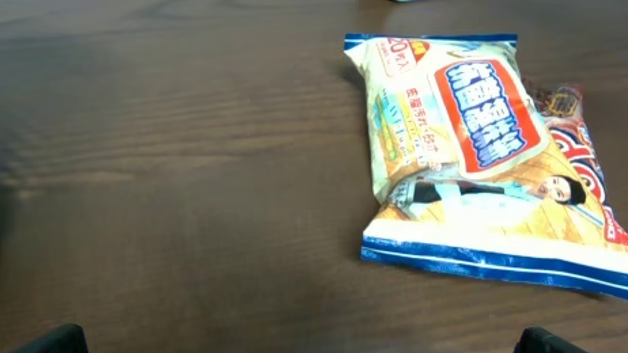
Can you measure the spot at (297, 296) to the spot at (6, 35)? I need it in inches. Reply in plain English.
About 16.3 inches.
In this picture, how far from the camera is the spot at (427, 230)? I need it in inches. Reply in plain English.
8.4 inches or so.
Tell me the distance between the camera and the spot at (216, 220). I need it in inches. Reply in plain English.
Maybe 10.8 inches.
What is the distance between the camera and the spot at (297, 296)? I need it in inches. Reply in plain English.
Looks like 9.4 inches.
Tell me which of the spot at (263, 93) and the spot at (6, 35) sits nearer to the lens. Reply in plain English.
Should be the spot at (263, 93).
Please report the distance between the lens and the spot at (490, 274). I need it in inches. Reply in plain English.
The camera is 8.4 inches from the spot at (490, 274).
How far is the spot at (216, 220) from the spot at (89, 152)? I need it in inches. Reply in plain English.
About 4.8 inches.
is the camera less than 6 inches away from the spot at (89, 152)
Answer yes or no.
no
